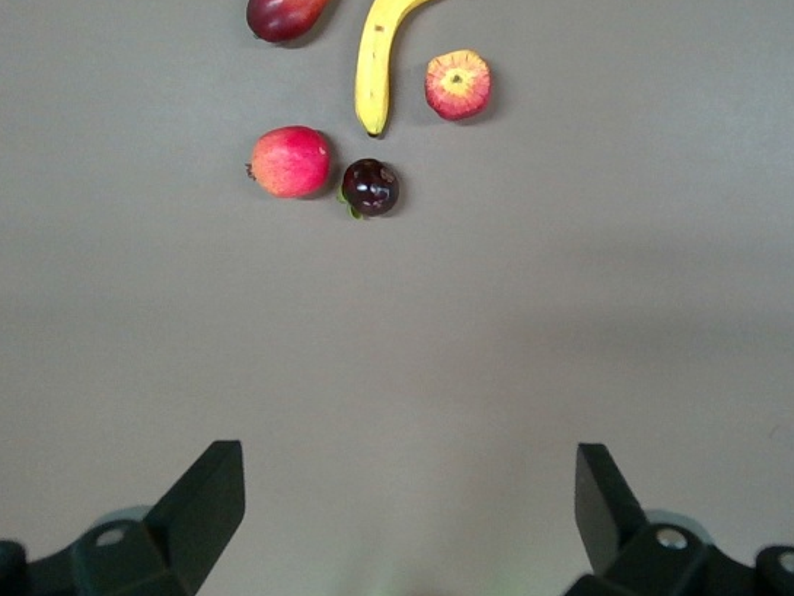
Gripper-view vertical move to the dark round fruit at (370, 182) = up
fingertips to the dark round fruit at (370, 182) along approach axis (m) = 0.426
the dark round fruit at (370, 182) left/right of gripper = left
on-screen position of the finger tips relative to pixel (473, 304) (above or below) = below
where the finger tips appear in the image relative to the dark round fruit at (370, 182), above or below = below
